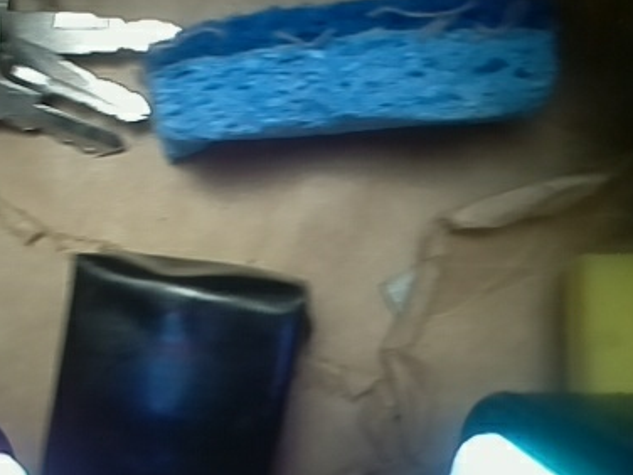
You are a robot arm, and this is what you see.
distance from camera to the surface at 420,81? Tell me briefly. Around 9.3cm.
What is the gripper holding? nothing visible
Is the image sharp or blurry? blurry
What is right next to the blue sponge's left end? metal keys
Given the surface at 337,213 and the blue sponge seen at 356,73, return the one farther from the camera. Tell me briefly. the surface at 337,213
